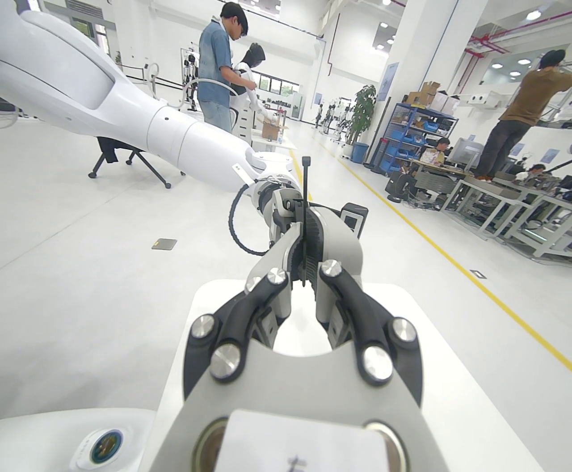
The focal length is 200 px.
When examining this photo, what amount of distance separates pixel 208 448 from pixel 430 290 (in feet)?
6.760

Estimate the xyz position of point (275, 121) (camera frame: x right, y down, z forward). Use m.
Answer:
(-0.358, -1.297, 2.606)

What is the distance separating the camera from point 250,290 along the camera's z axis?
8.0 cm

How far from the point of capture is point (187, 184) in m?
2.296

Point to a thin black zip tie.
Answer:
(305, 187)

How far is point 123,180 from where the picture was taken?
2032 mm

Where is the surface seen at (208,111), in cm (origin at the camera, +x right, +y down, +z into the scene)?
(-96.3, -110.8, 201.1)

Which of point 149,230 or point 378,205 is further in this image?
point 378,205

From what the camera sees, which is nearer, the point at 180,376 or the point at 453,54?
the point at 180,376

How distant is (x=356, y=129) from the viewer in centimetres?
527.5

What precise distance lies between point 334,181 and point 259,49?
6.986 ft

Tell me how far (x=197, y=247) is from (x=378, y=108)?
4915 mm

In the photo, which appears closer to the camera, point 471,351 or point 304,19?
point 471,351

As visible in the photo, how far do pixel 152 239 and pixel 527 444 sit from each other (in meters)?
2.395

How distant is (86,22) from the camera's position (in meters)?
4.682

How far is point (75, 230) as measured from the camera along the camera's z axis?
136.1 cm

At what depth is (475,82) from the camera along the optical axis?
5401mm

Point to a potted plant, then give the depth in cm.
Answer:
(365, 107), 493.9 cm

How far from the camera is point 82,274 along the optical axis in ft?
3.652
